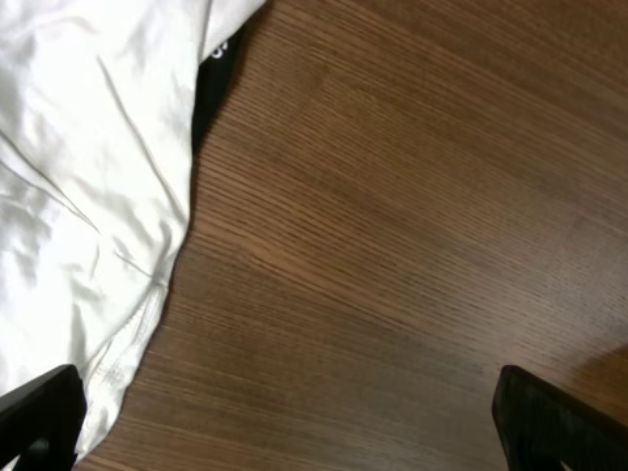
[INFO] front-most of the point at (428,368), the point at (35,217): point at (35,217)
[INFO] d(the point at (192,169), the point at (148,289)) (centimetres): 5.8
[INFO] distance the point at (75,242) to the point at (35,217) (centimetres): 1.8
